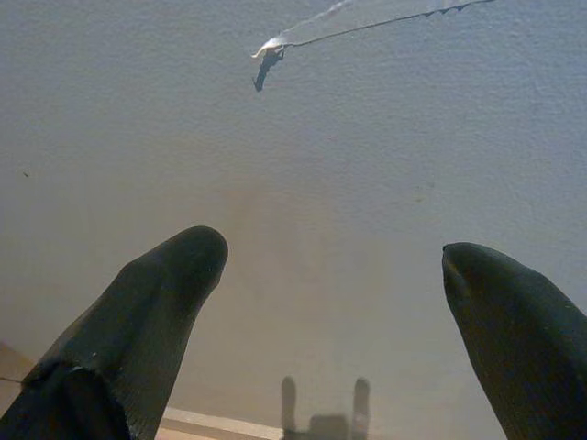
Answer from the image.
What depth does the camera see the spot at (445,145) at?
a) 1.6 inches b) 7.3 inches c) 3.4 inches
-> b
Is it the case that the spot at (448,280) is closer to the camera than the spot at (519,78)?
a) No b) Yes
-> b
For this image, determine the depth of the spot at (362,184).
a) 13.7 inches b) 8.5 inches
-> b
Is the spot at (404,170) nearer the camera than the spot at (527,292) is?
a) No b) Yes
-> a
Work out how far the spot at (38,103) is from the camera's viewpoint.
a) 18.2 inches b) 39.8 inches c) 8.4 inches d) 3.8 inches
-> c
